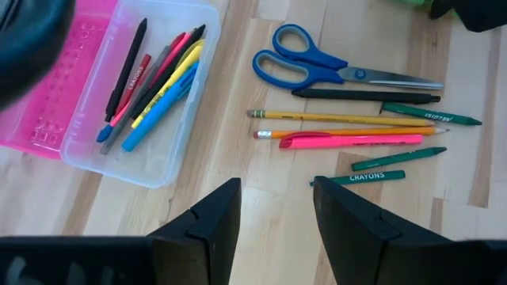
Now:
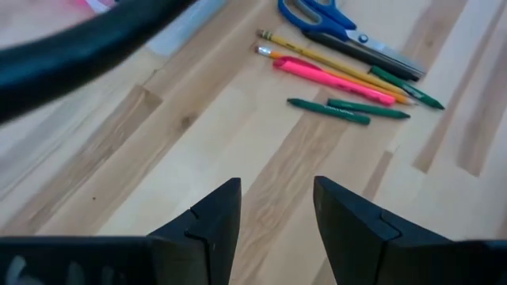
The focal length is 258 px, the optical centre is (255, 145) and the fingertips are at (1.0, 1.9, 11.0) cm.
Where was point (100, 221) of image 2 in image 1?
out of view
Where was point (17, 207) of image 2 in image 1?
out of view
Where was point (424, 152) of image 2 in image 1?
[476, 184]
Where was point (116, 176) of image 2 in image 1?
out of view
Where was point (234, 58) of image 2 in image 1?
[237, 154]
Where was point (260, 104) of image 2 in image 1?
[285, 197]
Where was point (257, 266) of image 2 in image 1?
out of view
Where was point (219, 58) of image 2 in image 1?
[223, 161]
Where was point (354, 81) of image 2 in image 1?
[370, 132]
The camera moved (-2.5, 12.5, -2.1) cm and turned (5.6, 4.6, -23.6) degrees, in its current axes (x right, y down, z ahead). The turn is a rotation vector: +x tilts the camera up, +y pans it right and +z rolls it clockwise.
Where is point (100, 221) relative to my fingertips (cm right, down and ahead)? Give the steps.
Same point in image 1: out of view, so can't triangulate
Depth ≈ 23.2 cm
Right of the camera ≈ -14.2 cm
Down from the camera ≈ 7.0 cm
From the fingertips = (right, down, depth) - fingertips = (-14.2, 7.0, 23.2) - (1.0, 1.9, 11.0) = (-15.2, 5.1, 12.2) cm
Between the fingers? no
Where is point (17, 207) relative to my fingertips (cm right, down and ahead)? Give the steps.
Same point in image 1: out of view, so can't triangulate
Depth ≈ 23.6 cm
Right of the camera ≈ -22.2 cm
Down from the camera ≈ 5.8 cm
From the fingertips = (right, down, depth) - fingertips = (-22.2, 5.8, 23.6) - (1.0, 1.9, 11.0) = (-23.2, 3.9, 12.6) cm
Between the fingers? no
